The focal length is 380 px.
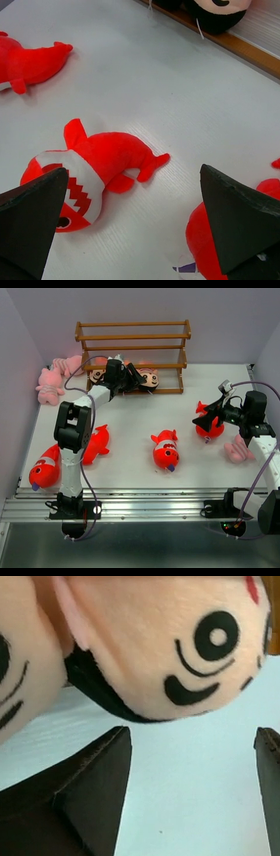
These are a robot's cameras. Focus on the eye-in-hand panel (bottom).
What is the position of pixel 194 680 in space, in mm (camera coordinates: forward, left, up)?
(153, -22, 14)

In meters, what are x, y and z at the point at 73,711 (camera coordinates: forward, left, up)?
(0.243, 0.039, 0.003)

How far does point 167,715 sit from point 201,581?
0.055 meters

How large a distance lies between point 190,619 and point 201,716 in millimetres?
175

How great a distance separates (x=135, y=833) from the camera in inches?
11.04

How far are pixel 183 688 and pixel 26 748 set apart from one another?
0.374 feet

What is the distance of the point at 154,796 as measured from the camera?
28.9cm

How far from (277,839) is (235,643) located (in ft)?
0.263

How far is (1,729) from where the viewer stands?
13.0cm

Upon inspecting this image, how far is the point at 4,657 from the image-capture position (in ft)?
0.365

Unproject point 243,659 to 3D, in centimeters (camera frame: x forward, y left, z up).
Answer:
(16.3, -4.5, 2.5)

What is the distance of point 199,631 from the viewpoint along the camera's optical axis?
0.144m

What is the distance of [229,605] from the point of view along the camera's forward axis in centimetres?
14.8

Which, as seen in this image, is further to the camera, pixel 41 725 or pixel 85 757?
pixel 41 725

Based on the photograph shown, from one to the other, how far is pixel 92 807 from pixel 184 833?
0.219 m

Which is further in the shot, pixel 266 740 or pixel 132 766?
pixel 132 766

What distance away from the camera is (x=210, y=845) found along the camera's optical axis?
331 millimetres

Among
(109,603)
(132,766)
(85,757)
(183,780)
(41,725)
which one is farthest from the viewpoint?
(183,780)

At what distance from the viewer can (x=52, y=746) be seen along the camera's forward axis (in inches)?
9.36

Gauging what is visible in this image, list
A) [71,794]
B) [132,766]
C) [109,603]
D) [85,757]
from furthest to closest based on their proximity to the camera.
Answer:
[132,766] > [109,603] > [85,757] > [71,794]

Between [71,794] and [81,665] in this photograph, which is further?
[81,665]

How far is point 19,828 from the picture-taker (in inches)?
2.72

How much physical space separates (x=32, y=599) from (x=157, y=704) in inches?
2.33
